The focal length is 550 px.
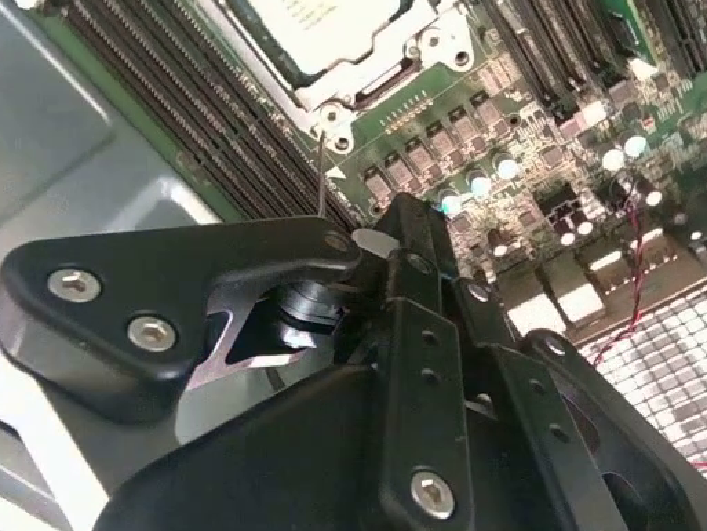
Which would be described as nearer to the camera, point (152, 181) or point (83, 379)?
point (83, 379)

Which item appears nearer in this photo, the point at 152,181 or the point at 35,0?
the point at 35,0

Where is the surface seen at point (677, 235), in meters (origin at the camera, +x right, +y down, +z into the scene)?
(0.135, -0.013, 0.221)

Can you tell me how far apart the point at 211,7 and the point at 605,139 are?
0.159 metres

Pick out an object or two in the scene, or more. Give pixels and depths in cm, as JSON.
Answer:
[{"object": "motherboard socket", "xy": [419, 55], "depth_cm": 19.8}]

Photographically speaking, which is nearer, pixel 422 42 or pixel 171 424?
pixel 171 424

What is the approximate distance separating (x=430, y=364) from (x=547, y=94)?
0.505ft

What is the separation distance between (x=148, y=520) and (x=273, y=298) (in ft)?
0.192

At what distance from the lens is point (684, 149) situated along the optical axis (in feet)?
0.703

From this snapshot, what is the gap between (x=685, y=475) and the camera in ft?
0.295

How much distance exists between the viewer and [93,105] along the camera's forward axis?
0.688 ft

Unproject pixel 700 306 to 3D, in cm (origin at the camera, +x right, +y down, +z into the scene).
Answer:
(13.0, 1.6, 19.7)

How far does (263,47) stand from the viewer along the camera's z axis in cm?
20.1

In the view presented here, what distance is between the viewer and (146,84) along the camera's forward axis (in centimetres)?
21.1

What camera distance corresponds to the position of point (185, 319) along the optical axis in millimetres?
77

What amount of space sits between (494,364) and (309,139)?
0.148 metres

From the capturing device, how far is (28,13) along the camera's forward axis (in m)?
0.200

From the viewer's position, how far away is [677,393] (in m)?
0.179
